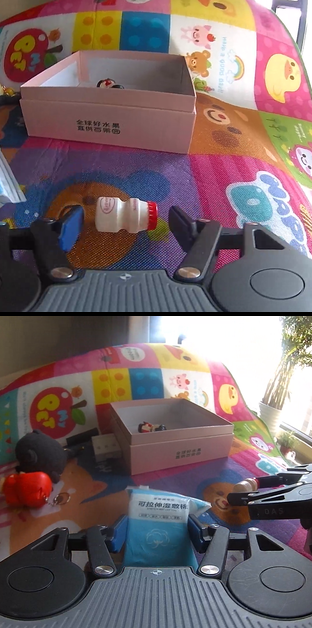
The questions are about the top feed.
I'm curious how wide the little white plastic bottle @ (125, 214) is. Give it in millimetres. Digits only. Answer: 22
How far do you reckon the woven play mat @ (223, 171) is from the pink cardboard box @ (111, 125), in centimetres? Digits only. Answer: 12.7
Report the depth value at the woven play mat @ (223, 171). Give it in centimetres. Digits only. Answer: 20.7
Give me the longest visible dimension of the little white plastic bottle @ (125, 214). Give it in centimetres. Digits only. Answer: 4.2
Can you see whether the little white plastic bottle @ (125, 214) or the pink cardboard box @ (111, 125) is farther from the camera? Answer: pink cardboard box
